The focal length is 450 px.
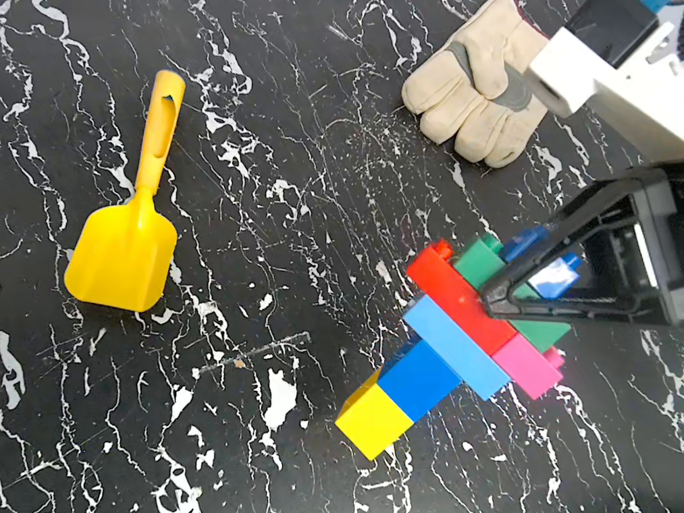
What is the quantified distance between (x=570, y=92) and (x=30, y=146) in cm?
37.6

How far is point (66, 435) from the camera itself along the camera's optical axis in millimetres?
276

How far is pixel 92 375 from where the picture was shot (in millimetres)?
297

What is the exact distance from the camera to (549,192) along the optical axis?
0.522m

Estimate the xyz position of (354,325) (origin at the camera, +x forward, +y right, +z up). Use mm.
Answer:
(380, 9, -56)

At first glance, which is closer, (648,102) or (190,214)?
(648,102)

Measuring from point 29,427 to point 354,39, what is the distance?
46.2cm

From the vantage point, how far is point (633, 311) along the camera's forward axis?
216 mm

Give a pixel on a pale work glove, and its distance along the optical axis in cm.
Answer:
(468, 98), 51.9 cm

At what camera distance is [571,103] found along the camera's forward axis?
0.223 metres

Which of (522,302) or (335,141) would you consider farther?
(335,141)

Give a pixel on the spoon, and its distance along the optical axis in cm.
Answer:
(125, 249), 31.9 cm

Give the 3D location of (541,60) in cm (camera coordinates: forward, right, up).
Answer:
(22.4, 8.8, 8.1)

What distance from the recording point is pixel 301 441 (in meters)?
0.326

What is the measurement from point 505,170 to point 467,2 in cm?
23.0

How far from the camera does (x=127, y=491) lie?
27.5 cm

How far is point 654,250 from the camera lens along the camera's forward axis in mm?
208

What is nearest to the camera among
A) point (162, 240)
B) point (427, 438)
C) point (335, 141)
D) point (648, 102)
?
point (648, 102)

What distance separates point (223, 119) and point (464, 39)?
298mm
